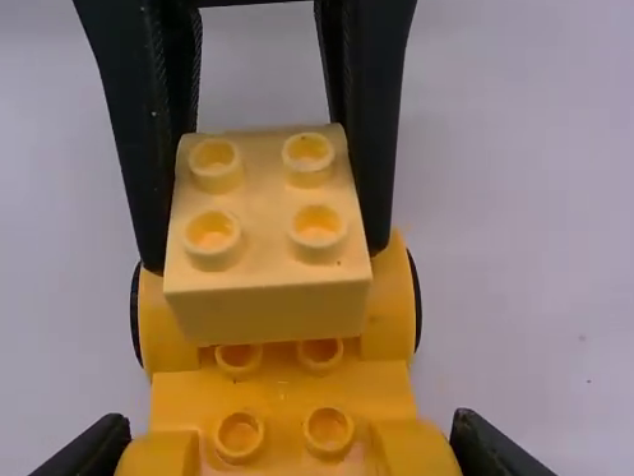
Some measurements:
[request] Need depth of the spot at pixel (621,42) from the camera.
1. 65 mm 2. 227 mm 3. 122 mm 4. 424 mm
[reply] 2. 227 mm
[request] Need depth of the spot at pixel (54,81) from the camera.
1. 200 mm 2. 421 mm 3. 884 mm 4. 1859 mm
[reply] 1. 200 mm
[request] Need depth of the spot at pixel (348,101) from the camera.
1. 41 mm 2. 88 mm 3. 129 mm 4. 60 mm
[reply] 2. 88 mm
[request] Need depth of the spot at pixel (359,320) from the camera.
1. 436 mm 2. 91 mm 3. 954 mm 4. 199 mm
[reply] 2. 91 mm
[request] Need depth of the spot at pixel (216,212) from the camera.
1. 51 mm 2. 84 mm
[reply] 2. 84 mm
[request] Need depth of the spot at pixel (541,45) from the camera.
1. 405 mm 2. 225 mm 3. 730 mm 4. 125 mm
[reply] 2. 225 mm
